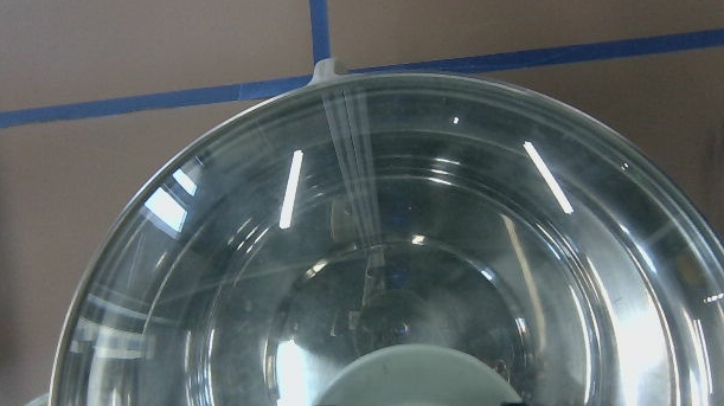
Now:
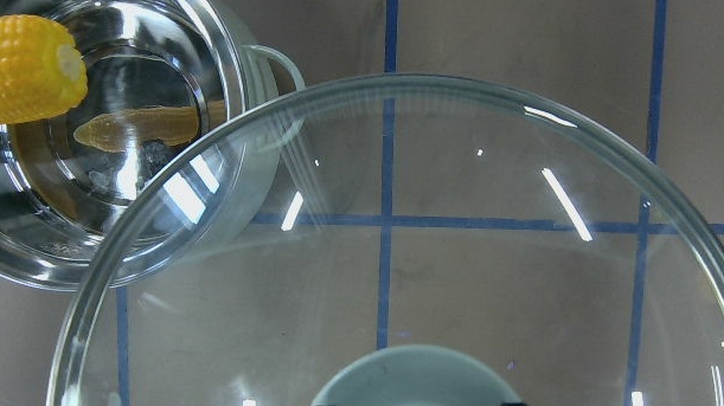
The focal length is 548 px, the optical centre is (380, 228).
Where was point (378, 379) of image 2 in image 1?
moved
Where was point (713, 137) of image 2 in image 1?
out of view
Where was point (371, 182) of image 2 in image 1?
out of view
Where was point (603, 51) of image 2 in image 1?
out of view
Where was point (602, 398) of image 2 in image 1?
out of view
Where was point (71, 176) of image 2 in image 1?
out of view
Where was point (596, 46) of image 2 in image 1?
out of view
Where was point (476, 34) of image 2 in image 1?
out of view
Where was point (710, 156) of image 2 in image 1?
out of view
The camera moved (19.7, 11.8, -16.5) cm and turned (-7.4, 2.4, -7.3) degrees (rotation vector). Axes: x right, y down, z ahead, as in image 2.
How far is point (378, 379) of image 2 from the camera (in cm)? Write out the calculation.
In image 1: it moved, so can't triangulate
Depth by eye ≈ 15.1 cm
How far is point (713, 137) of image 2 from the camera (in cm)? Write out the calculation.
In image 1: out of view, so can't triangulate
Depth by eye ≈ 49.0 cm
